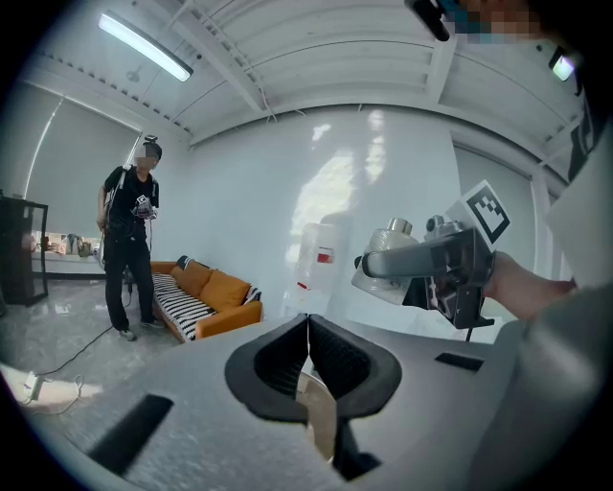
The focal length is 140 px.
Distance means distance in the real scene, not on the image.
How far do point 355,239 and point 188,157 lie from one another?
3434 millimetres

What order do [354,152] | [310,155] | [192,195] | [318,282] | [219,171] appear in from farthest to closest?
1. [192,195]
2. [219,171]
3. [310,155]
4. [354,152]
5. [318,282]

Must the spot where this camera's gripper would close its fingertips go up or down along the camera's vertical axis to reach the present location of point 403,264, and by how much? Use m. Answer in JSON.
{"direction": "up", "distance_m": 0.036}

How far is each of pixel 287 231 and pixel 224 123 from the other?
2136 millimetres

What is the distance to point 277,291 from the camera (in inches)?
52.10

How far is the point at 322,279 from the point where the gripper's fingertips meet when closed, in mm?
898

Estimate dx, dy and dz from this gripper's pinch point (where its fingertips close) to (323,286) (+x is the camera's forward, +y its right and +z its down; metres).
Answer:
(0.890, 0.114, 0.249)

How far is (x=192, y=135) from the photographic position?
2.049m

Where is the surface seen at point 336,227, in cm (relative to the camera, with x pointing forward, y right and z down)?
(98.7, 21.3, -11.3)

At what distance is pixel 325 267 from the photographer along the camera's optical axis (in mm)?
956

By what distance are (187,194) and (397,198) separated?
10.064 feet

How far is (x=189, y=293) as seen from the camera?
130.1 centimetres

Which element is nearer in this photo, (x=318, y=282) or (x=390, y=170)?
(x=318, y=282)

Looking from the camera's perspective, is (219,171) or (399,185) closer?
(399,185)

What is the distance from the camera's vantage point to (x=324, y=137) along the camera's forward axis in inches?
51.03

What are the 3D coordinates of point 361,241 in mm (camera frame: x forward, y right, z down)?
(1119, 447, -22)

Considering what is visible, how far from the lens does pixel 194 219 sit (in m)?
1.876

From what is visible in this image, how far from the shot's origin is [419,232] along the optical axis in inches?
38.20

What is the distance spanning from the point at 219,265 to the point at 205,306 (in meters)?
0.545

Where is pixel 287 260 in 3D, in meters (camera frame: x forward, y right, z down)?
(1.313, -0.168, 0.151)

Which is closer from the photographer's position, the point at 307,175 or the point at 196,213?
the point at 307,175

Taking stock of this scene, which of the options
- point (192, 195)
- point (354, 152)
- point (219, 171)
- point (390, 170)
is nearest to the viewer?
point (390, 170)

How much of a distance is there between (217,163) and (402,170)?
238.7cm

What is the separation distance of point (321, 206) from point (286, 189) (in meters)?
0.410

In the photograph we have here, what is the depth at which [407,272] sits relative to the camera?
10.8cm

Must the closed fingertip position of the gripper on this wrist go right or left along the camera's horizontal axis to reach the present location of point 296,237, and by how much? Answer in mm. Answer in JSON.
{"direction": "left", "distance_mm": 96}

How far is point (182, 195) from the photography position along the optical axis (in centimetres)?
211.7
